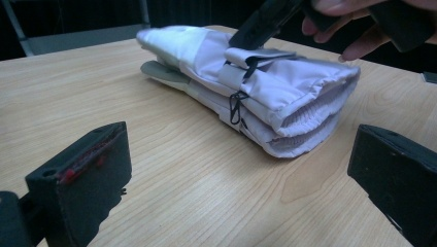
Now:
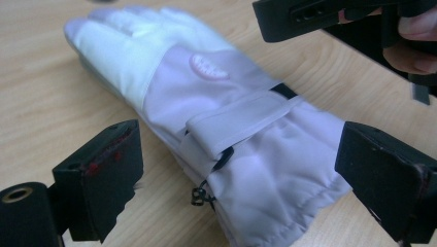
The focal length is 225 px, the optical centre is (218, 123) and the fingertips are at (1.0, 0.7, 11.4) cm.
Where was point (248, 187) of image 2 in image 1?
[270, 80]
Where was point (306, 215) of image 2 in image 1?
[315, 86]
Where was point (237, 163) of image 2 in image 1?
[261, 74]
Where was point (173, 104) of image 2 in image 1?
[216, 59]
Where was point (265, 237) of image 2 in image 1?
[286, 101]
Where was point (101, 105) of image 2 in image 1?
[157, 93]
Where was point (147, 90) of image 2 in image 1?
[197, 51]
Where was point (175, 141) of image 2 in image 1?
[215, 78]
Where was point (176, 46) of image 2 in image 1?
[215, 31]
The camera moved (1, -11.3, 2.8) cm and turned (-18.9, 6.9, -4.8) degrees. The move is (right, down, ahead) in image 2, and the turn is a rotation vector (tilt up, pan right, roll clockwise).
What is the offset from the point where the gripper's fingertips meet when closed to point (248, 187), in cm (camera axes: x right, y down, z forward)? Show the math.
Match in image 1: (270, 80)
Lens distortion: small
Without the rotation = (270, 80) rotated by (18.9, -6.9, 4.8) degrees = (254, 1)
Shift in y = 1 - 187 = -186 px
Pixels from centre = 1 - 123 = -122 px
Depth = (focal length · move down - pixels from centre · move ahead) / shift = (225 · (-11.3) - (-122) · 2.8) / (-186) = (-2542.5 - (-341.6)) / (-186) = -2200.9 / (-186) = 11.8 cm
Right of the camera = (x - centre x) · depth / focal length = (248 - 218) · 11.8 / 225 = 1.6 cm
Down from the camera = (y - centre y) · depth / focal length = (187 - 123) · 11.8 / 225 = 3.4 cm
Offset = (right, down, depth) - fingertips = (1.6, 3.4, 11.8) - (1.0, 0.7, 11.4) = (0.6, 2.7, 0.4) cm
Between the fingers? no
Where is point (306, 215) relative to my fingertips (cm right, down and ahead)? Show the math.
Match in image 1: (315, 86)
Lens distortion: small
Without the rotation = (315, 86) rotated by (18.9, -6.9, 4.8) degrees = (299, 14)
Shift in y = 14 - 215 = -201 px
Pixels from centre = 14 - 123 = -109 px
Depth = (focal length · move down - pixels from centre · move ahead) / shift = (225 · (-11.3) - (-109) · 2.8) / (-201) = (-2542.5 - (-305.2)) / (-201) = -2237.3 / (-201) = 11.1 cm
Right of the camera = (x - centre x) · depth / focal length = (306 - 218) · 11.1 / 225 = 4.3 cm
Down from the camera = (y - centre y) · depth / focal length = (215 - 123) · 11.1 / 225 = 4.5 cm
Offset = (right, down, depth) - fingertips = (4.3, 4.5, 11.1) - (1.0, 0.7, 11.4) = (3.3, 3.8, -0.3) cm
Between the fingers? no
